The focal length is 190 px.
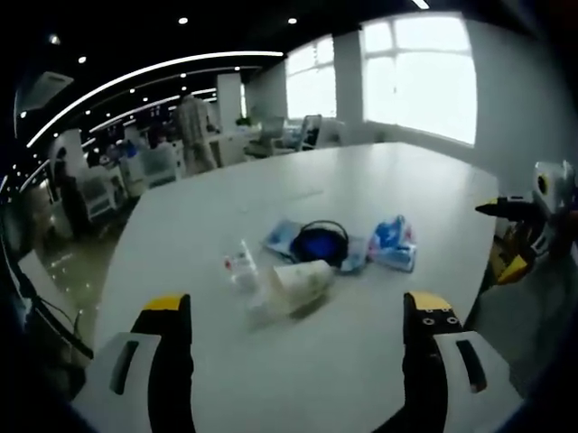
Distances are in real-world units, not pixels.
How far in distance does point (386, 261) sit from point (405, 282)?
60 mm

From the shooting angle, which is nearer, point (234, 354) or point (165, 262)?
point (234, 354)

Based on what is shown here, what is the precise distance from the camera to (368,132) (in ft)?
8.695

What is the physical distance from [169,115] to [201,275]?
120.77 inches

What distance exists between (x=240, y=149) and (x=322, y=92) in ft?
6.433

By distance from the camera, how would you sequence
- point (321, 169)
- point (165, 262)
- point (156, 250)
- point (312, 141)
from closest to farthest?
point (165, 262) → point (156, 250) → point (321, 169) → point (312, 141)

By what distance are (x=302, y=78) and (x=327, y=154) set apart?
139.31 inches

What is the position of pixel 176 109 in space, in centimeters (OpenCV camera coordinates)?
(-163.1, -143.1, 194.3)

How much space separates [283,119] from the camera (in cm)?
283.9

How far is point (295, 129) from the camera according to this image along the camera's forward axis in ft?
10.174

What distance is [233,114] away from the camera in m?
4.917

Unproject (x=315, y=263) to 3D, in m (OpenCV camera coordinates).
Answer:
(0.030, 0.075, 0.285)

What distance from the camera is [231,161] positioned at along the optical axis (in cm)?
299.4

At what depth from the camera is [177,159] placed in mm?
1944

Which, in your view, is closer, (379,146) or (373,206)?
(373,206)

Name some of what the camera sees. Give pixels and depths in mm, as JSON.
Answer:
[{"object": "blue pack", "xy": [395, 244], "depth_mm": 333}, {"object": "cup", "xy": [298, 281], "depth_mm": 251}, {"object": "coil", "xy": [320, 242], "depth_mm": 386}]

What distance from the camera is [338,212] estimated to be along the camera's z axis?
526 mm

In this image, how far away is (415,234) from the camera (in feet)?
1.339
